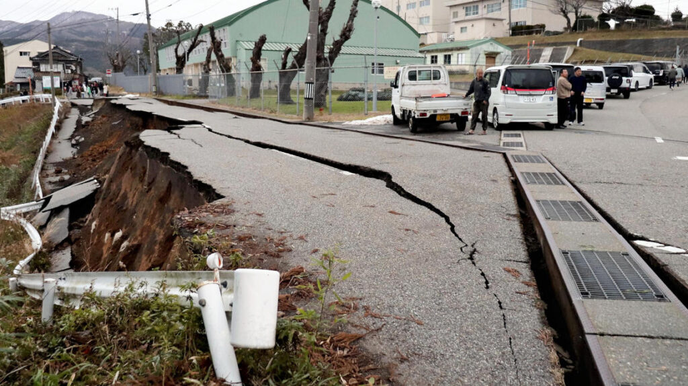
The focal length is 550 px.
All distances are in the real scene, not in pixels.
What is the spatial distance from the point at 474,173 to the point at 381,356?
6317mm

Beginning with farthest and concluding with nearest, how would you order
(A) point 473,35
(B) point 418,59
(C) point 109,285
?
(A) point 473,35, (B) point 418,59, (C) point 109,285

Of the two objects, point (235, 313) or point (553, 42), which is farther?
point (553, 42)

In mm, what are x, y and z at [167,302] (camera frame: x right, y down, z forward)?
(-1075, 670, 3373)

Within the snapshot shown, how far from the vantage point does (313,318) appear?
3428 mm

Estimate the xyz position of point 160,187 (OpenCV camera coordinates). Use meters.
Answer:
(-3.37, -0.11, 10.20)

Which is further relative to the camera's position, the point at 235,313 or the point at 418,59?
the point at 418,59

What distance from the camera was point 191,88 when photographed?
45188 mm

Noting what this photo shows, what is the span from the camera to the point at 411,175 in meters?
8.76

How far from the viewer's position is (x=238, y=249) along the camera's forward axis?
4.97 metres

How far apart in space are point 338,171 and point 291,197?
2.25 metres

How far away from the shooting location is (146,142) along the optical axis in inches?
525

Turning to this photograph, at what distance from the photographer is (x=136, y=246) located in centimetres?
880

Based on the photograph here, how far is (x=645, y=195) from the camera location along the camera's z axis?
7.23 m

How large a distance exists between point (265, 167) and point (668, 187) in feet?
20.6

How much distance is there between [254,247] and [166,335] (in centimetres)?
208

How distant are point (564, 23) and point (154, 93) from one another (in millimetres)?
52843

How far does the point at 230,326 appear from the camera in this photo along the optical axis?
9.62 feet

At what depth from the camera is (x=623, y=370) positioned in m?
2.78

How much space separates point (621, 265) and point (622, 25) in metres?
68.2

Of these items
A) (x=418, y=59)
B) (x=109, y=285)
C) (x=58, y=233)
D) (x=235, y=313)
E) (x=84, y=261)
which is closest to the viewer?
(x=235, y=313)

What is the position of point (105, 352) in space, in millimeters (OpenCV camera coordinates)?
(-1318, 883, 3062)

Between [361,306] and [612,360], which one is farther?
[361,306]
